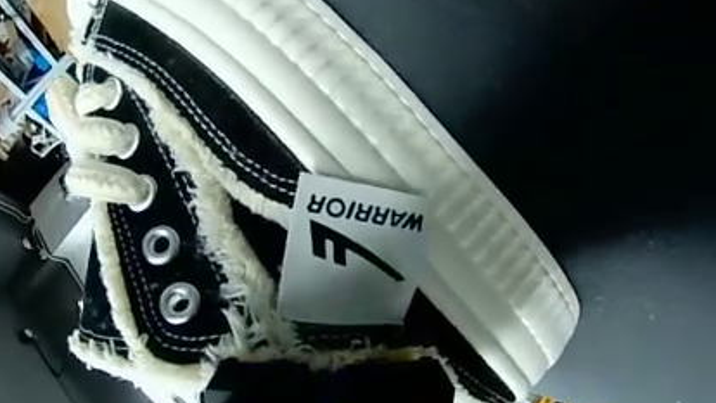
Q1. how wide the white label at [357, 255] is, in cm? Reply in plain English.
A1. Measured across, the white label at [357, 255] comes to 3.5 centimetres.

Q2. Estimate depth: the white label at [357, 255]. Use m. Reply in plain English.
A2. The distance between the lens and the white label at [357, 255] is 0.088 metres.

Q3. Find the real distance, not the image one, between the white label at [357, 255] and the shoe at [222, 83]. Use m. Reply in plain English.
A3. The straight-line distance between the white label at [357, 255] and the shoe at [222, 83] is 0.055 metres.

